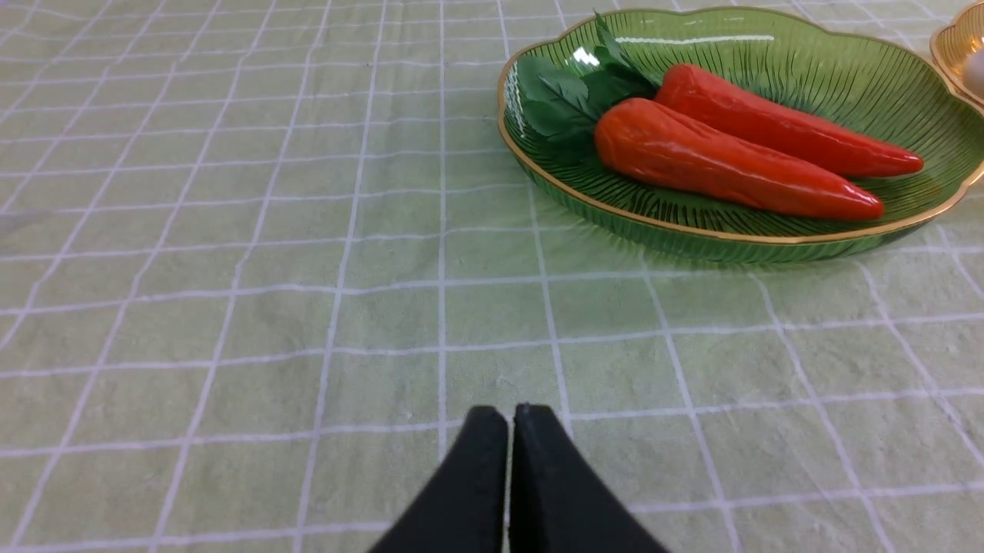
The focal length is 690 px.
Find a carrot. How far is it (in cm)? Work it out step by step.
Location: (657, 147)
Opposite edges: (597, 122), (845, 220)
Size in the image = √((845 − 597)² + (220 − 122)²) = 267 px
Actual size ≈ 13.1 cm
Depth = focal length × actual size / size in the image = 690 × 13.1 / 267 = 33.9 cm
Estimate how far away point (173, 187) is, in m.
0.386
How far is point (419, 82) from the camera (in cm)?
47.7
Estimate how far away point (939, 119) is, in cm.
37.2
